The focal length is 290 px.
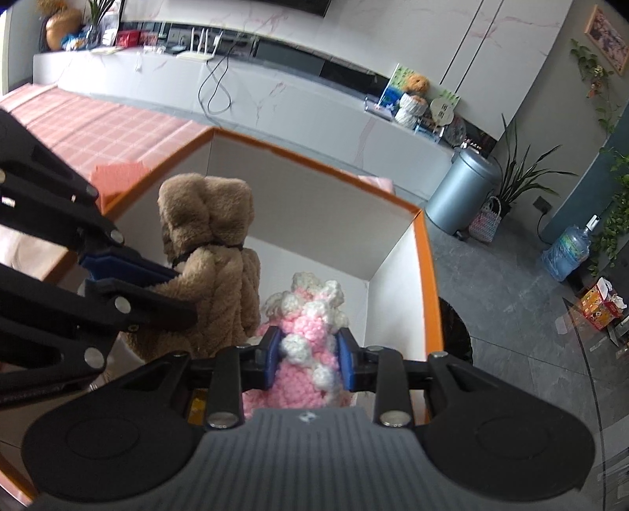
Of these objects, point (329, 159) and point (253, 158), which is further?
point (329, 159)

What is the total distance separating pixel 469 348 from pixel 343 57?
148.4cm

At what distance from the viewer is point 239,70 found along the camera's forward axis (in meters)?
1.199

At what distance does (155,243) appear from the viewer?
0.699 ft

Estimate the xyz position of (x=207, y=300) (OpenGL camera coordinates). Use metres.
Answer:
(-0.052, -0.018, -0.143)

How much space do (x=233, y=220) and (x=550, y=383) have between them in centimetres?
144.2

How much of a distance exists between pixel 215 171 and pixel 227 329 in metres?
0.175

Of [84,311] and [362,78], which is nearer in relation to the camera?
[84,311]

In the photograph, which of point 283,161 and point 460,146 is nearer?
point 283,161

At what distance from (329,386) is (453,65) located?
171.2cm

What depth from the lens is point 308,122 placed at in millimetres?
1347

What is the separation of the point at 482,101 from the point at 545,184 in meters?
0.748

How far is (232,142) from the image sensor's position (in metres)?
0.242

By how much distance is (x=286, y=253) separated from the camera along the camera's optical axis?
322mm

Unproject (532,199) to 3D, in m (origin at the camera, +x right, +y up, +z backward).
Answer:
(1.524, 0.453, -1.563)

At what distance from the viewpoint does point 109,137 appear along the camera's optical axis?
1.225ft

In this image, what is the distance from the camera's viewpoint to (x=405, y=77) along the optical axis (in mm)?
1266

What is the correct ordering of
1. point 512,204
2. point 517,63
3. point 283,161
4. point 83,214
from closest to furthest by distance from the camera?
point 83,214
point 283,161
point 517,63
point 512,204

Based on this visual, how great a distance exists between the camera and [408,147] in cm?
133.5

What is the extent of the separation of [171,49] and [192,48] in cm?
12.6

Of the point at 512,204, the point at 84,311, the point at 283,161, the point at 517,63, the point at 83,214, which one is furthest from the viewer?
the point at 512,204

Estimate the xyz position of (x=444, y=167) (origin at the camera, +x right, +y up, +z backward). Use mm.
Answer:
(695, 505, -1360)

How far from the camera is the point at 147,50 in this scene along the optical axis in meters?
1.181
